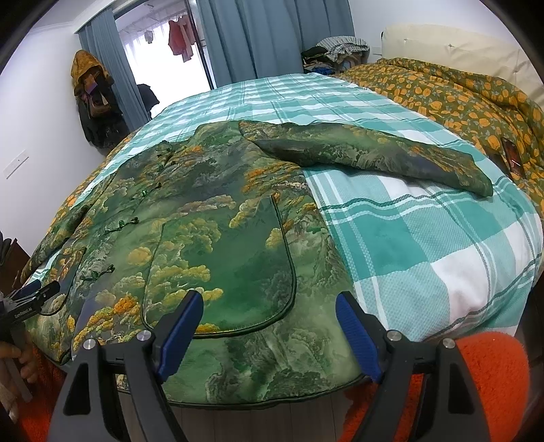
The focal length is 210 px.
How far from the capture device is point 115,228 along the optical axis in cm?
27.7

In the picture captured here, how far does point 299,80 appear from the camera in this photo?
1107mm

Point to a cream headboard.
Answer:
(459, 44)

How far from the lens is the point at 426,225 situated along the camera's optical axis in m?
0.200

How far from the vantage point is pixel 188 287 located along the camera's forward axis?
170 mm

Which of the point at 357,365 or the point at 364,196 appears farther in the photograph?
the point at 364,196

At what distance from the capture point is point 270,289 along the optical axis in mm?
156

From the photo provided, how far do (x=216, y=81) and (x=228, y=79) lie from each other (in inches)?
5.94

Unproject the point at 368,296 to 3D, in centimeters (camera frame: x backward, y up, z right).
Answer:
(-16.3, -5.3, 8.8)

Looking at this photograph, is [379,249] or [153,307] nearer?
[153,307]

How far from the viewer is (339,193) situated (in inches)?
10.14

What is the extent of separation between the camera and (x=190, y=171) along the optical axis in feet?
1.143

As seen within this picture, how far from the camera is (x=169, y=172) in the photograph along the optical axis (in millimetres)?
381

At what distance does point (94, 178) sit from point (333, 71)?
7.838 ft

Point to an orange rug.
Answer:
[490, 384]

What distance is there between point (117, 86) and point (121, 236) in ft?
8.704

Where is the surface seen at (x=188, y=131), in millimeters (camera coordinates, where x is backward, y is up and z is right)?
(-639, 368, -281)

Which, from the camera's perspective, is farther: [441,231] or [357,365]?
[441,231]

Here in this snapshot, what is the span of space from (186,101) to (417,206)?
1.673 m

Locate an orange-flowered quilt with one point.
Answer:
[459,92]
